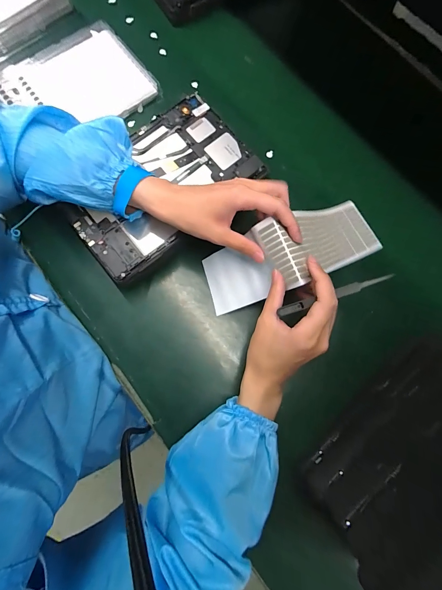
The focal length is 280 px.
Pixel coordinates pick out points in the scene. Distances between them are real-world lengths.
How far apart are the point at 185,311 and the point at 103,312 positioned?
11.1 cm

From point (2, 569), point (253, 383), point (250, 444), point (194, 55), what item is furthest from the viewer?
point (194, 55)

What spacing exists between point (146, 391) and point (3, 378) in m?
0.175

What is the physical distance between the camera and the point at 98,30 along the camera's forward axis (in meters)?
0.468

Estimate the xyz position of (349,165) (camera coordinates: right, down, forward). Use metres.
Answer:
(0.200, -0.200, 0.441)

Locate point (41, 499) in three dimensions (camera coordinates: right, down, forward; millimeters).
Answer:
(-122, 139, 194)

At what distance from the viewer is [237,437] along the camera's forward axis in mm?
289

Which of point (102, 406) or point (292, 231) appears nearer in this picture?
point (292, 231)

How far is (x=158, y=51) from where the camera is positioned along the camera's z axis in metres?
0.479

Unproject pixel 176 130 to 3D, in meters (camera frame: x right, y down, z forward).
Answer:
(-0.059, -0.220, 0.382)

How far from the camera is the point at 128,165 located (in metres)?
0.316

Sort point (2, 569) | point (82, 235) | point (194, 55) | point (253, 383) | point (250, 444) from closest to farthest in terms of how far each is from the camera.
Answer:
point (2, 569)
point (250, 444)
point (253, 383)
point (82, 235)
point (194, 55)

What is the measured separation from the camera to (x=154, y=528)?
0.293 metres

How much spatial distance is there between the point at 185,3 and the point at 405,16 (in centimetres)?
37.2

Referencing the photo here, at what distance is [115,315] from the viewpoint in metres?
0.386

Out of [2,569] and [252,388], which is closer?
[2,569]

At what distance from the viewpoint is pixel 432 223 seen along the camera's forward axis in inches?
16.26

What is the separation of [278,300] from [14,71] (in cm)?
54.6

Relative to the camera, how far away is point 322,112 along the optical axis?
1.534 ft

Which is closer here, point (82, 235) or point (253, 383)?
point (253, 383)

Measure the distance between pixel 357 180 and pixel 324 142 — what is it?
0.081 metres

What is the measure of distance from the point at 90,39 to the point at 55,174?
0.341 meters

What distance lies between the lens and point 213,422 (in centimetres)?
30.5
